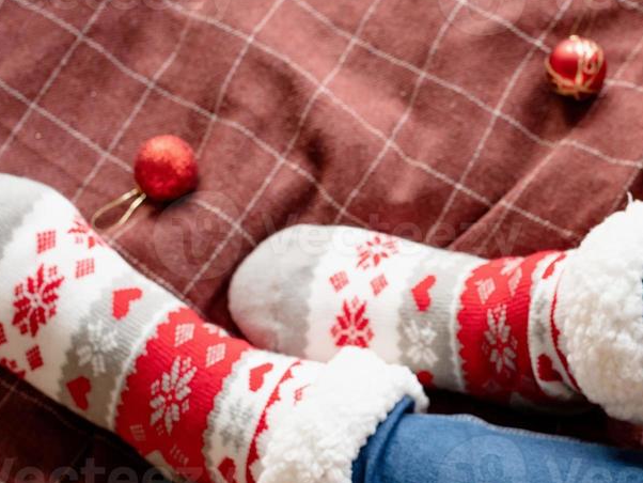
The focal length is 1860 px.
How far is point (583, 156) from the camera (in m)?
1.335
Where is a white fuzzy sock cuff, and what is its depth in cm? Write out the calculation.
Pixel: (621, 313)
Edges: (624, 420), (629, 204)
Span in the image = √((629 - 624)² + (420 - 204)²) = 216 px
Real span ≈ 13.4 cm
Distance from the camera = focal length · real span / span in the image = 1860 · 13.4 / 216 = 115.4 cm
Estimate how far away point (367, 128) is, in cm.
135.1
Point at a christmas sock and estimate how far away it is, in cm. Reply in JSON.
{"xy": [154, 361], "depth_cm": 124.3}
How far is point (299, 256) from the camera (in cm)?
129.8
